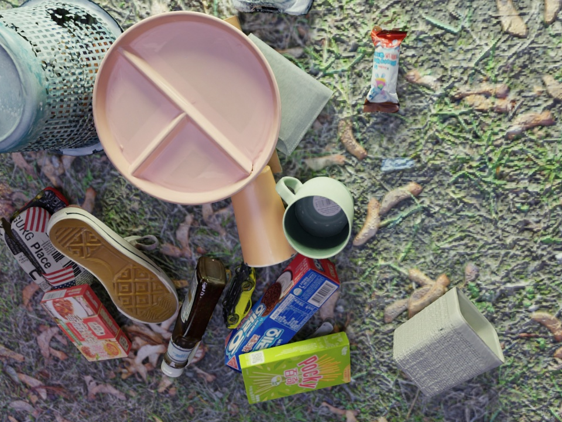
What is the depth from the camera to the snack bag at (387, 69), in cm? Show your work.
Edge pixels: (389, 30), (380, 111)
Actual span across the view: about 10.1 cm
Apparent span = sqrt((389 - 380)^2 + (111 - 30)^2) = 81 px
Focal length: about 540 px
Distance = focal length * actual span / apparent span = 540 * 10.1 / 81 = 67.3 cm
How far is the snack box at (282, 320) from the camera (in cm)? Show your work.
Edge pixels: (329, 260), (228, 367)
Actual span across the view: about 21.1 cm
Apparent span = sqrt((329 - 228)^2 + (367 - 260)^2) = 147 px
Distance = focal length * actual span / apparent span = 540 * 21.1 / 147 = 77.5 cm
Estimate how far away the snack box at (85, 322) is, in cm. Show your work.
Edge pixels: (59, 288), (111, 358)
Actual span across the view: about 13.6 cm
Apparent span = sqrt((111 - 59)^2 + (358 - 288)^2) = 87 px
Distance = focal length * actual span / apparent span = 540 * 13.6 / 87 = 84.4 cm
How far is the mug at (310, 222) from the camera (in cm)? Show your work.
Edge pixels: (316, 176), (316, 258)
Actual span across the view: about 10.6 cm
Apparent span = 258 - 176 = 82 px
Distance = focal length * actual span / apparent span = 540 * 10.6 / 82 = 69.8 cm
